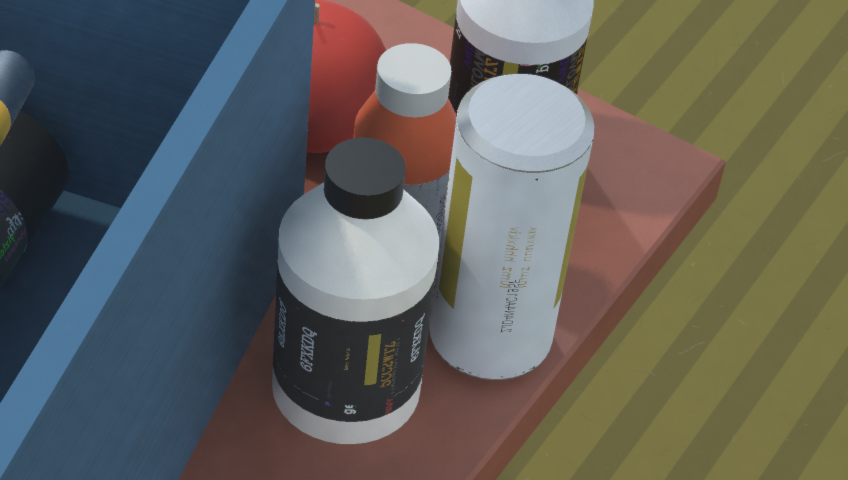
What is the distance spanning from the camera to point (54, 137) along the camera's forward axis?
0.90 m

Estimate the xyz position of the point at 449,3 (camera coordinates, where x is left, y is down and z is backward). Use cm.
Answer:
(-2.4, -22.3, -194.7)

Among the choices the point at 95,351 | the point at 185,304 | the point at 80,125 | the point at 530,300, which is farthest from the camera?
the point at 80,125

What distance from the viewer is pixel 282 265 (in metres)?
0.79

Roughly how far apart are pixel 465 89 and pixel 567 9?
0.06 meters

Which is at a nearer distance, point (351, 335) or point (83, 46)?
point (351, 335)

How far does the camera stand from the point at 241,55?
0.75 meters

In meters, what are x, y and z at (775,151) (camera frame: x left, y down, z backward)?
(-0.314, -0.079, -1.848)

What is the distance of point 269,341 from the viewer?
0.88 meters

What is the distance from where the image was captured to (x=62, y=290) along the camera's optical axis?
883mm

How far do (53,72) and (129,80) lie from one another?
1.42 inches

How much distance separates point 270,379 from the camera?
2.835 ft

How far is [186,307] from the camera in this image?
76.0cm

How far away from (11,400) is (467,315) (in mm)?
255

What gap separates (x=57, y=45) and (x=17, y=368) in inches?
5.30

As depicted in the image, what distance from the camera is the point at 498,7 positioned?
0.88 m
